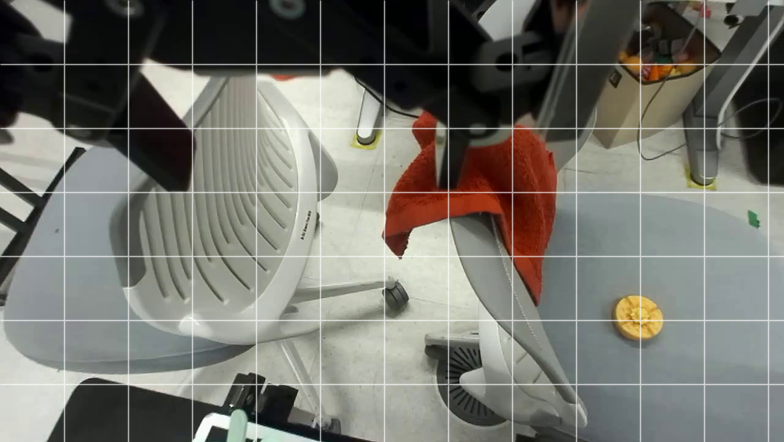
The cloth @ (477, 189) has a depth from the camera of 35.6 cm.
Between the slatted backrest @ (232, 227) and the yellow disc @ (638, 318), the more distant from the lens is the yellow disc.
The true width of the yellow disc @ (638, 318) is 7.8 cm.
